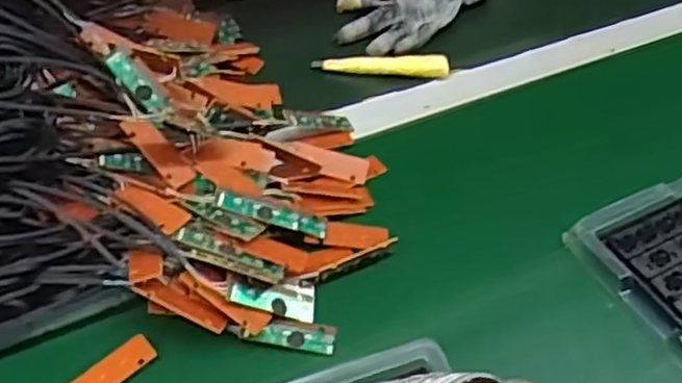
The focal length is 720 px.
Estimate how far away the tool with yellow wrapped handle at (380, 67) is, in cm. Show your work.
Endpoints: (311, 66), (450, 66)
Physical span ≈ 12.5 cm
Span in pixels = 450 - 311 = 139 px
Depth = focal length · physical span / span in pixels = 720 · 12.5 / 139 = 64.7 cm
